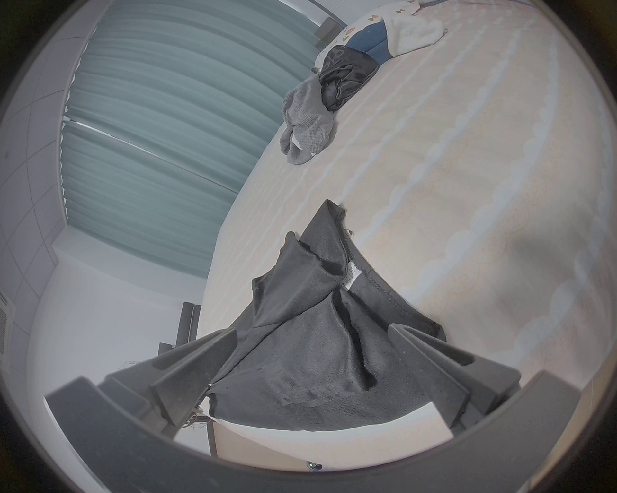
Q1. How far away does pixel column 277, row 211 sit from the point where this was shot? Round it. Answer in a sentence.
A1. Relative to the camera, pixel column 277, row 211 sits at a depth of 39 cm.

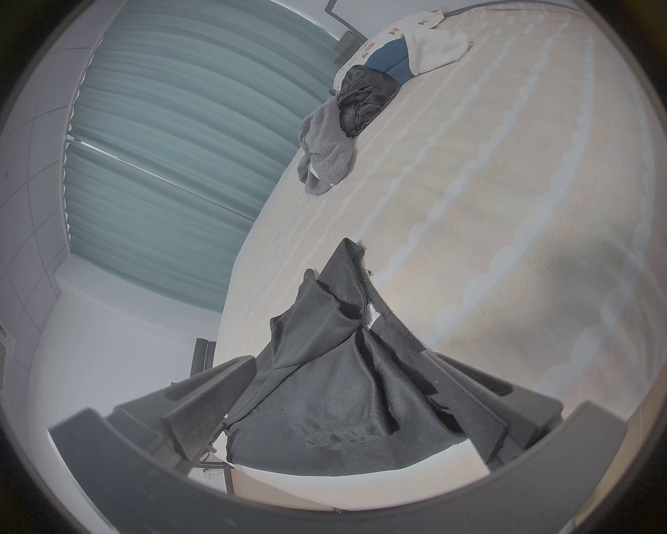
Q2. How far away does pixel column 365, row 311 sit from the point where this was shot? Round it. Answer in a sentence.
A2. Relative to the camera, pixel column 365, row 311 sits at a depth of 18 cm.

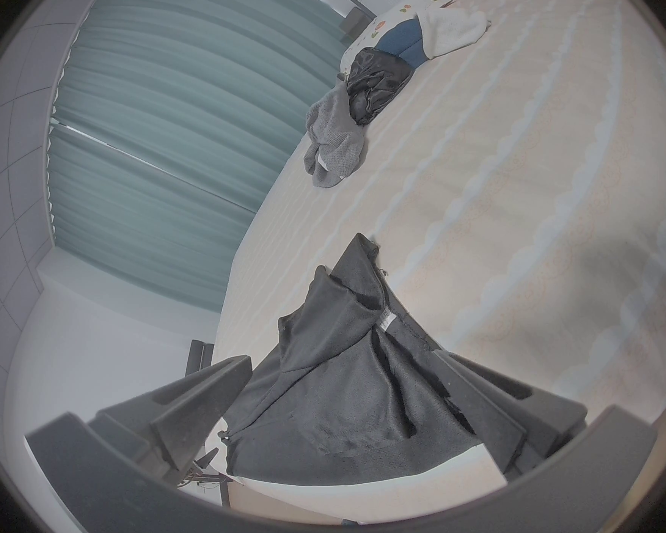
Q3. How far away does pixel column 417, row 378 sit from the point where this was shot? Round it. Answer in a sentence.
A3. Relative to the camera, pixel column 417, row 378 sits at a depth of 13 cm.

